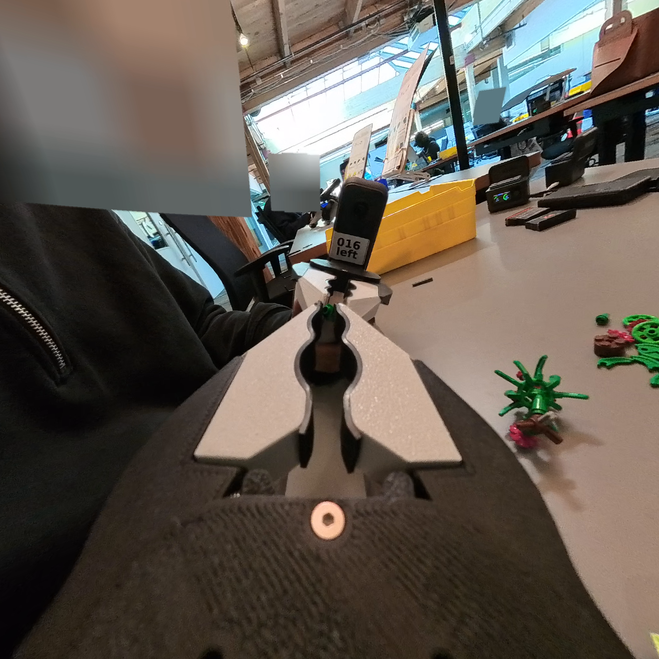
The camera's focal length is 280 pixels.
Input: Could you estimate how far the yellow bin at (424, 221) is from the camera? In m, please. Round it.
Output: I'd say 0.50 meters.
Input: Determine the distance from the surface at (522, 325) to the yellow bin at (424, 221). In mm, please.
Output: 311 millimeters
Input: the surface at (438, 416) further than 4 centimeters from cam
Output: yes
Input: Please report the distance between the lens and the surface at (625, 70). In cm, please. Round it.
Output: Depth: 149 centimeters.
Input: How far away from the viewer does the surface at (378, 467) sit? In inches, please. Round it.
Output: The camera is 3 inches from the surface at (378, 467).
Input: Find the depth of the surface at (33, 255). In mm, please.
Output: Roughly 205 millimeters from the viewpoint.
